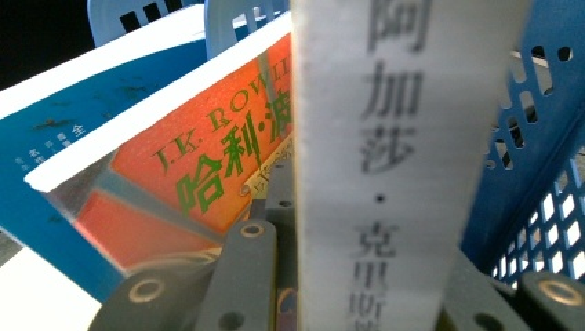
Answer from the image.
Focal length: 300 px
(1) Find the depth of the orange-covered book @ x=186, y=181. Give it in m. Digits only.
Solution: 0.120
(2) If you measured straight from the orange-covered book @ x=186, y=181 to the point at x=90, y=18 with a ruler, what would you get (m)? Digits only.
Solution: 0.117
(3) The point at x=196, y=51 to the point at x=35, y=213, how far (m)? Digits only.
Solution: 0.109
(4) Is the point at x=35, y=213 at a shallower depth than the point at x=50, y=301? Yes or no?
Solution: Yes.
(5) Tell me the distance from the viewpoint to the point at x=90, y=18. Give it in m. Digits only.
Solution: 0.162
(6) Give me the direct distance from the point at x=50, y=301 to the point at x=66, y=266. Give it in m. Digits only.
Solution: 0.250
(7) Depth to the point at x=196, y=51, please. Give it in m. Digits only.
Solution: 0.164
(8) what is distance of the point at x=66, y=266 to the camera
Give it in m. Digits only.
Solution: 0.151
